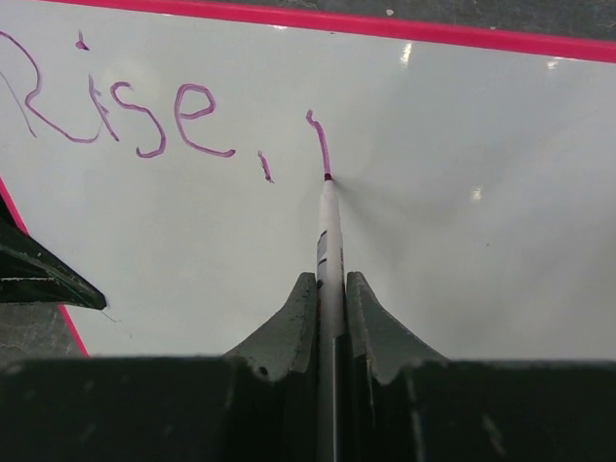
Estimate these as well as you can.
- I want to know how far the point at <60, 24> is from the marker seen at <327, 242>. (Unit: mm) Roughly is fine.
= 156
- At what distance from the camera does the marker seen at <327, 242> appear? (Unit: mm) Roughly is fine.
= 148
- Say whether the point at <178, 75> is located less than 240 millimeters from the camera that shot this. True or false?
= True
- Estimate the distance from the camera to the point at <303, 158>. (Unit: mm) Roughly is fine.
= 186
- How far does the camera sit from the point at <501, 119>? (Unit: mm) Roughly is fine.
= 148
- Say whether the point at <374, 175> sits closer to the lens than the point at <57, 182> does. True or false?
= True
